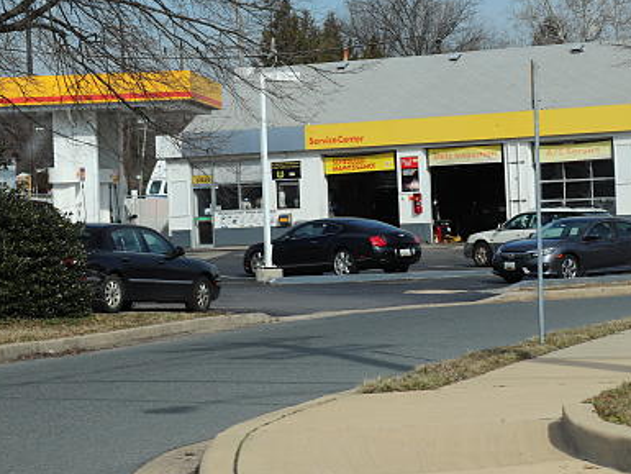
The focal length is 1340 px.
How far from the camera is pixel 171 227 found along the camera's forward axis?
5325 cm

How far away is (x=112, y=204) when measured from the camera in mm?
50845

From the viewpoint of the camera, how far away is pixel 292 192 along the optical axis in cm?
5156

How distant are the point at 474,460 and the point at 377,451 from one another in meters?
0.66

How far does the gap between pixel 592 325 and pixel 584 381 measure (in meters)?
6.06

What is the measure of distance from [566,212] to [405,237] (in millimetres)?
5021

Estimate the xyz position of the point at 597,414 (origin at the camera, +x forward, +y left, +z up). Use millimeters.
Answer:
(8909, -1878, -1180)

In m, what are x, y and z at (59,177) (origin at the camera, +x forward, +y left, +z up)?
(46.84, 8.84, 2.05)

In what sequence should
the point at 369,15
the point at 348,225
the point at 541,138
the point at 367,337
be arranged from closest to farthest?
the point at 367,337 < the point at 348,225 < the point at 541,138 < the point at 369,15

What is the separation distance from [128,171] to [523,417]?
6397 centimetres

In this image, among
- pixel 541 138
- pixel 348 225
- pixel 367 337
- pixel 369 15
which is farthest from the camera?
pixel 369 15

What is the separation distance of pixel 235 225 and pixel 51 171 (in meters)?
8.35

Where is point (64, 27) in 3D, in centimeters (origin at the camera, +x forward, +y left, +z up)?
(1880, 349, 292)

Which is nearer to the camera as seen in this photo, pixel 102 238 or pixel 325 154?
pixel 102 238

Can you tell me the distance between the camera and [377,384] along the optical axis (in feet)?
39.0

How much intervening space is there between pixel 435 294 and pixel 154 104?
822 cm

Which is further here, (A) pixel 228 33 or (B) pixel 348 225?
(B) pixel 348 225

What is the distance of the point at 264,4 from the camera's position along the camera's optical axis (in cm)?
1837

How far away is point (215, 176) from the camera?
5186 centimetres

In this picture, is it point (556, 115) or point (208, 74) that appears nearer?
point (208, 74)

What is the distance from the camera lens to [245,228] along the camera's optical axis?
171 ft

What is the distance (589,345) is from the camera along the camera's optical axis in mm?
14408

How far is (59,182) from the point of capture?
155ft
